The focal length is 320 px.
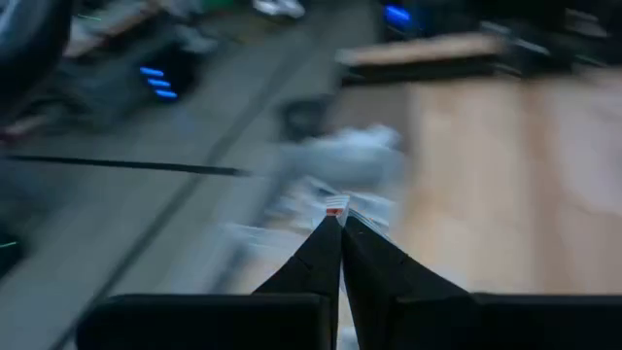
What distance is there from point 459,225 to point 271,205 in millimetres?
246

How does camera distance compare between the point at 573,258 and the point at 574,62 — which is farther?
the point at 574,62

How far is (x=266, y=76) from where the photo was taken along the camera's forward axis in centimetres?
299.4

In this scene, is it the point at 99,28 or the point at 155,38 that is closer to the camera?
the point at 99,28

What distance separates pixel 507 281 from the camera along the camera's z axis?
0.976 feet

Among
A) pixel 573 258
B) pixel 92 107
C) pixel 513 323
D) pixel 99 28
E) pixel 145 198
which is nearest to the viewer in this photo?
pixel 513 323

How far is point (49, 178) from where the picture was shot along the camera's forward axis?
2.703 m

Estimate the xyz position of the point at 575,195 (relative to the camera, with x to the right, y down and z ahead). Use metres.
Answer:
(0.287, 0.020, 0.340)

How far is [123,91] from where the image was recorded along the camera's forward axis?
307.6cm

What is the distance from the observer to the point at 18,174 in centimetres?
275.4

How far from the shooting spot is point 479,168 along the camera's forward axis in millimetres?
408

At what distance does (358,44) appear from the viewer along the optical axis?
2896mm

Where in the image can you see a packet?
[334, 205]

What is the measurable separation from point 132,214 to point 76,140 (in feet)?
5.859

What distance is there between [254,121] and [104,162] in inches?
54.69

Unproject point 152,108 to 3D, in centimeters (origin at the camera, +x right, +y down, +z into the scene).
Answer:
(-166.8, -72.0, 324.3)

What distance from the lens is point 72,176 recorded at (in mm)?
2620

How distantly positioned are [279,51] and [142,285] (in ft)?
8.857
